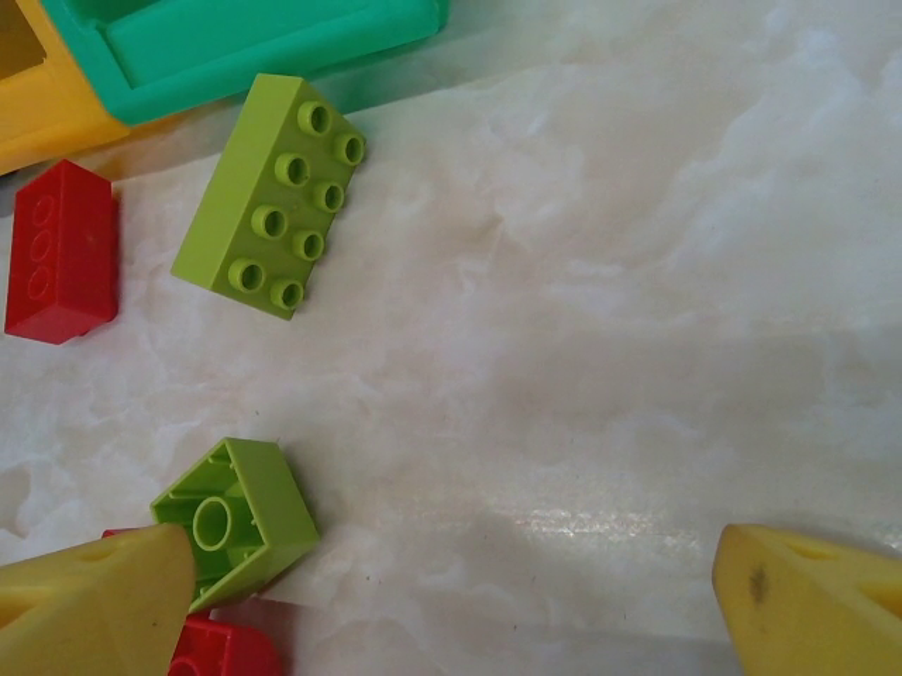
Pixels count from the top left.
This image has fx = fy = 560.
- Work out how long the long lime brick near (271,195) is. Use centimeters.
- Around 6.2cm, longest side.
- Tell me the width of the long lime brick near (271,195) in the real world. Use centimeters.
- Around 3.6cm, I'd say.
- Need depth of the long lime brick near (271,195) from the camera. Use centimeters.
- It's about 15.4cm away.
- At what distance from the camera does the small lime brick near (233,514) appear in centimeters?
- Around 13.7cm.
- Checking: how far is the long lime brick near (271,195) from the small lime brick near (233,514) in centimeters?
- roughly 8.6cm
